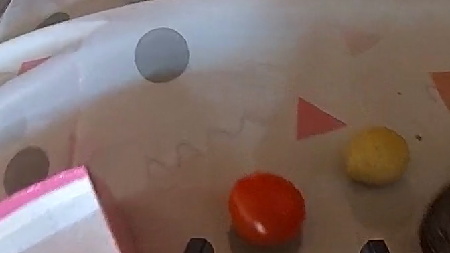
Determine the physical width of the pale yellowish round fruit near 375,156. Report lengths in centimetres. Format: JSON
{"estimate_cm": 2.8}
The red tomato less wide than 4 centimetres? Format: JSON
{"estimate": true}
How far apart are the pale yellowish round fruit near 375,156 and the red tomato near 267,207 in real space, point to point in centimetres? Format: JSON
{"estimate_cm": 5.2}
